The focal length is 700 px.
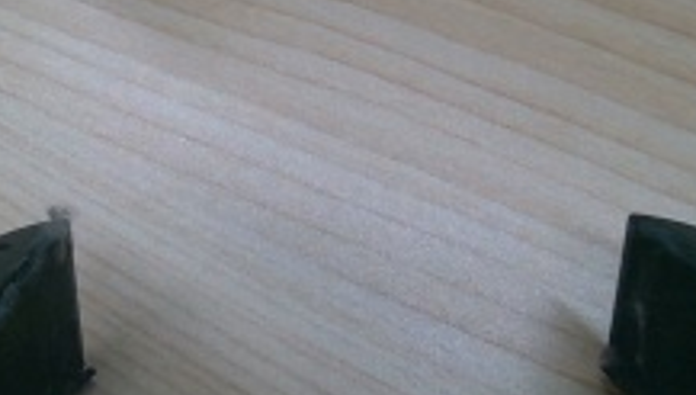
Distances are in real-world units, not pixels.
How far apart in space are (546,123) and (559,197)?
0.053 feet

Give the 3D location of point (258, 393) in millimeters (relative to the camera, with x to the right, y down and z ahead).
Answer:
(-14, 31, 110)

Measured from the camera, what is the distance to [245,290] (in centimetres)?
11.8

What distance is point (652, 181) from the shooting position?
134 millimetres

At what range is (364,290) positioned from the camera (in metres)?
0.119

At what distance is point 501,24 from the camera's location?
0.150 meters

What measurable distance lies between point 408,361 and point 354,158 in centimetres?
3.9

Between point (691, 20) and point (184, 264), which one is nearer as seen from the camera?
point (184, 264)

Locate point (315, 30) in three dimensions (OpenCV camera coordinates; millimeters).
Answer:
(-7, -35, 146)

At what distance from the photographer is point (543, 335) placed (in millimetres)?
118

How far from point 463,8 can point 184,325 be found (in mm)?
89

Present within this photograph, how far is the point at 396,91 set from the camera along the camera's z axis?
14.0 centimetres

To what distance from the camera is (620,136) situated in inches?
5.45

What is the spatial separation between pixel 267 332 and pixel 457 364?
3.1 cm

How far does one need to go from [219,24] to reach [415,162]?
0.167 ft

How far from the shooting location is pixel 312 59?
0.142 m

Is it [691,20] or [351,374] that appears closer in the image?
[351,374]

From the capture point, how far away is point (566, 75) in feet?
0.475

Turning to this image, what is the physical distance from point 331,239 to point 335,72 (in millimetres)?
37

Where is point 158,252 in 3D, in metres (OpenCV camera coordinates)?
(-0.033, 0.010, 0.120)
